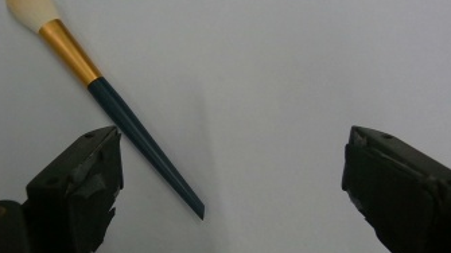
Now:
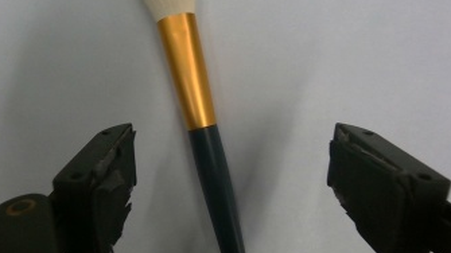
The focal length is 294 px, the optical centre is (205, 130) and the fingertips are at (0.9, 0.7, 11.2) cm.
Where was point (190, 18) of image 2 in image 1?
[58, 22]
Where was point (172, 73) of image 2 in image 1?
[61, 58]
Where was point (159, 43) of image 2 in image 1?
[47, 46]
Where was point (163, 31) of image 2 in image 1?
[45, 36]
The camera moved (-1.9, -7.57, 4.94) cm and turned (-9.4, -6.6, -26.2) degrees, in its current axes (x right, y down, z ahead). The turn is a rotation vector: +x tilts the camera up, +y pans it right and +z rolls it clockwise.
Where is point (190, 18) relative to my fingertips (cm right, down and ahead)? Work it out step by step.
In image 1: (58, 22)
Lens distortion: small
Without the rotation = (58, 22) rotated by (9.4, 6.6, 26.2) degrees = (161, -81)
Shift in y = -81 − 18 = -99 px
Pixels from centre = -81 − 130 = -211 px
Depth = (focal length × move down − pixels from centre × move ahead) / shift = (294 × (-7.57) − (-211) × 4.94) / (-99) = (-2225.58 − (-1042.34)) / (-99) = -1183.24 / (-99) = 12.0 cm
Right of the camera = (x − centre x) × depth / focal length = (190 − 205) × 12.0 / 294 = -0.6 cm
Down from the camera = (y − centre y) × depth / focal length = (18 − 130) × 12.0 / 294 = -4.6 cm
Offset = (right, down, depth) − fingertips = (-0.6, -4.6, 12.0) − (0.9, 0.7, 11.2) = (-1.5, -5.3, 0.8) cm
Would the fingertips close on that exact spot? no
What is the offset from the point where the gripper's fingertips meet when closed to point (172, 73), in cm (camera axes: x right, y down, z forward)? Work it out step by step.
In image 1: (61, 58)
Lens distortion: small
Without the rotation = (61, 58) rotated by (9.4, 6.6, 26.2) degrees = (149, -42)
Shift in y = -42 − 73 = -115 px
Pixels from centre = -42 − 130 = -172 px
Depth = (focal length × move down − pixels from centre × move ahead) / shift = (294 × (-7.57) − (-172) × 4.94) / (-115) = (-2225.58 − (-849.68)) / (-115) = -1375.9 / (-115) = 12.0 cm
Right of the camera = (x − centre x) × depth / focal length = (172 − 205) × 12.0 / 294 = -1.3 cm
Down from the camera = (y − centre y) × depth / focal length = (73 − 130) × 12.0 / 294 = -2.3 cm
Offset = (right, down, depth) − fingertips = (-1.3, -2.3, 12.0) − (0.9, 0.7, 11.2) = (-2.2, -3.0, 0.8) cm
Would the fingertips close on that exact spot? no
